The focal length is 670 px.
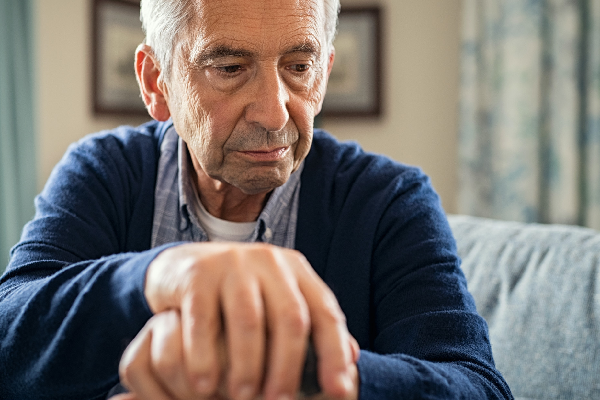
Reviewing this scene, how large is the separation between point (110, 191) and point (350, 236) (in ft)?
1.40

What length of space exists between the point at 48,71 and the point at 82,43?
218 millimetres

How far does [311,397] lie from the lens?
0.62 metres

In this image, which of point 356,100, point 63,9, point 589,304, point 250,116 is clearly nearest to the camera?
point 250,116

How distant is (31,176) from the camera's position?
103 inches

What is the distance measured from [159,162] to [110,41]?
1.94 meters

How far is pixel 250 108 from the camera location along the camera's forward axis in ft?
3.34

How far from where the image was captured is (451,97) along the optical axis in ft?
10.8

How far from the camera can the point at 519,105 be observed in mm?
2981

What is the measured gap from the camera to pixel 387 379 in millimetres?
703

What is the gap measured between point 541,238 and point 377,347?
21.2 inches

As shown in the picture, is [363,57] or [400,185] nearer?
[400,185]

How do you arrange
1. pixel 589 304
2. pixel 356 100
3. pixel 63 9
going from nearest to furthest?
1. pixel 589 304
2. pixel 63 9
3. pixel 356 100

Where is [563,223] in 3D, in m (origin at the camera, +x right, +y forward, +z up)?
(1.13, 2.90, -0.10)

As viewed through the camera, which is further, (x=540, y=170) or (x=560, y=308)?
(x=540, y=170)

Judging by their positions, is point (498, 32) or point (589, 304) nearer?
point (589, 304)

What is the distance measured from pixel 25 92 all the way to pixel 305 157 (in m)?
1.77

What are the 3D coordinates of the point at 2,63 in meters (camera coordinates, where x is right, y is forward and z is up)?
(-1.12, 2.47, 0.51)

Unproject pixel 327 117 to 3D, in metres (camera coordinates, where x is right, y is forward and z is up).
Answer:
(0.14, 3.39, 0.42)

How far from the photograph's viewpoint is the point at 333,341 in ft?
1.85

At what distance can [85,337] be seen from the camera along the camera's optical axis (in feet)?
2.39

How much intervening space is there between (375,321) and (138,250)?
0.43 meters

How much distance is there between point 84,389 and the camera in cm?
76
